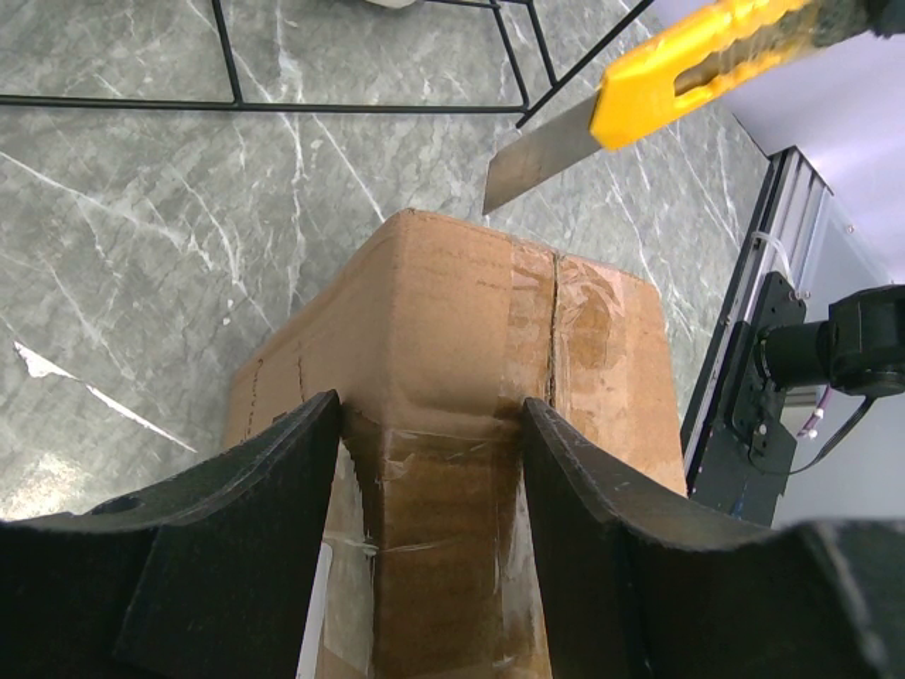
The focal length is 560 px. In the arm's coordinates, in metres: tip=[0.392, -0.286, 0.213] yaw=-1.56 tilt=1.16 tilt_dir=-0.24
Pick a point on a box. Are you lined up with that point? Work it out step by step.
Box: pixel (454, 318)
Going straight down, the gripper lands at: (428, 408)
Error right in the image ≈ -0.002 m
Error up in the image ≈ 0.021 m
Image right, in the arm's axes = (cos(yaw), sin(yaw)) = (cos(-1.56), sin(-1.56)) = (0.011, -1.000)
Image up, in the arm's axes = (-sin(yaw), cos(yaw)) = (1.000, 0.011)
Move = error right * image right + error up * image up = -0.002 * (0.011, -1.000) + 0.021 * (1.000, 0.011) = (0.021, 0.002) m
Target = tip + move = (0.392, -0.286) + (0.021, 0.002) = (0.413, -0.284) m
Length of the move = sqrt(0.021^2 + 0.002^2) = 0.021 m
Lined up (within 0.02 m)? 0.021 >= 0.02, so no
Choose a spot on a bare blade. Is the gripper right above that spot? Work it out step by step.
Bare blade: pixel (560, 142)
Going straight down, the gripper lands at: (428, 408)
Error right in the image ≈ 0.008 m
Error up in the image ≈ 0.056 m
Image right, in the arm's axes = (cos(yaw), sin(yaw)) = (cos(-1.56), sin(-1.56)) = (0.011, -1.000)
Image up, in the arm's axes = (-sin(yaw), cos(yaw)) = (1.000, 0.011)
Move = error right * image right + error up * image up = 0.008 * (0.011, -1.000) + 0.056 * (1.000, 0.011) = (0.056, -0.007) m
Target = tip + move = (0.392, -0.286) + (0.056, -0.007) = (0.448, -0.293) m
Length of the move = sqrt(0.056^2 + (-0.007)^2) = 0.056 m
Lined up (within 0.02 m)? 0.056 >= 0.02, so no
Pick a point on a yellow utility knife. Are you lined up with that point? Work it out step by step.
Yellow utility knife: pixel (730, 41)
Going straight down, the gripper lands at: (428, 408)
Error right in the image ≈ 0.023 m
Error up in the image ≈ 0.065 m
Image right, in the arm's axes = (cos(yaw), sin(yaw)) = (cos(-1.56), sin(-1.56)) = (0.011, -1.000)
Image up, in the arm's axes = (-sin(yaw), cos(yaw)) = (1.000, 0.011)
Move = error right * image right + error up * image up = 0.023 * (0.011, -1.000) + 0.065 * (1.000, 0.011) = (0.065, -0.022) m
Target = tip + move = (0.392, -0.286) + (0.065, -0.022) = (0.457, -0.308) m
Length of the move = sqrt(0.065^2 + (-0.022)^2) = 0.069 m
Lined up (within 0.02 m)? 0.069 >= 0.02, so no
